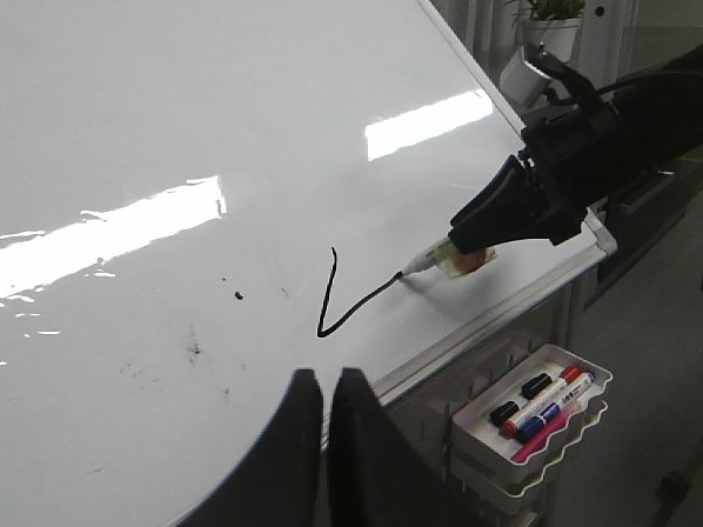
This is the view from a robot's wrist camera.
Query: You're trying to reach the whiteboard near 168,151. Move left or right?
Result: Left.
Query: How far ahead of the fingertips is the whiteboard near 168,151, measured along the gripper's pointing direction?
Result: 13.9 in.
